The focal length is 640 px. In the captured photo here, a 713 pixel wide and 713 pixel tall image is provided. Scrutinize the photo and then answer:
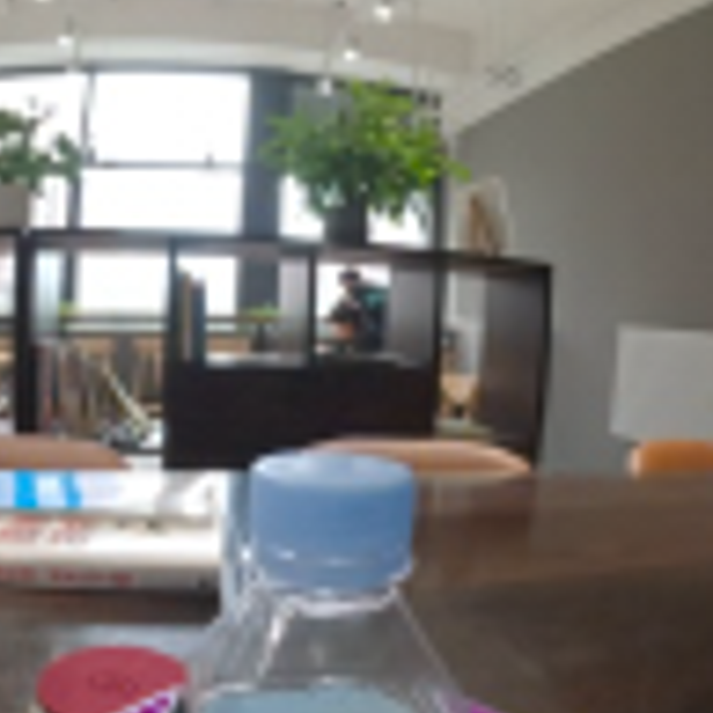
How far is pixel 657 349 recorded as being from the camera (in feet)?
11.811

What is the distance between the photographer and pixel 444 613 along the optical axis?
1.433 ft

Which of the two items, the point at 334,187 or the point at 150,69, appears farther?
the point at 150,69

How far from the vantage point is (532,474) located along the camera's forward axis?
942 millimetres

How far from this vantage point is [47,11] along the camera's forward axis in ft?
16.885

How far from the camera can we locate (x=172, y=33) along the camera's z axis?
17.824ft

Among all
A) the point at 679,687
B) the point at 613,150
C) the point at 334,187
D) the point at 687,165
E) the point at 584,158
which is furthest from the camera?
the point at 584,158

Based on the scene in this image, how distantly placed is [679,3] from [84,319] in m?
5.449

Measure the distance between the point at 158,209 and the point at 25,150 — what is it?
4.496 meters

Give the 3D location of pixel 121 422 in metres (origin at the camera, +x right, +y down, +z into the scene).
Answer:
(-0.654, 0.174, 1.705)

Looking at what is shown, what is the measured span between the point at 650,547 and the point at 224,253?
151.4cm

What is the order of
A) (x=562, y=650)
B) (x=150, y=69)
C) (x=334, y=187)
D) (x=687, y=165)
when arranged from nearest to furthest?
(x=562, y=650) → (x=334, y=187) → (x=687, y=165) → (x=150, y=69)

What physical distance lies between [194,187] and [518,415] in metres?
4.901

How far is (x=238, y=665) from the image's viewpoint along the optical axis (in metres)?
0.111

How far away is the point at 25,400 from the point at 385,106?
128.2cm

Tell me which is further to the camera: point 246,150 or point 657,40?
point 246,150

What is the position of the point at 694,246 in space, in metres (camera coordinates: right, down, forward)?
(1.978, -0.701, 3.351)

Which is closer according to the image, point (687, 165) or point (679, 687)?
point (679, 687)

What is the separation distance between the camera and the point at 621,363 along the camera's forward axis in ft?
12.969

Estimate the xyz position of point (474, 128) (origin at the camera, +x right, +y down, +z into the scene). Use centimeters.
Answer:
(122.7, -235.7, 624.8)

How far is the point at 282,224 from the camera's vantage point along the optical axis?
633.5 cm

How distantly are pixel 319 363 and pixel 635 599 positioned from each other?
1297mm

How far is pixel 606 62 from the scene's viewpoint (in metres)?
4.095
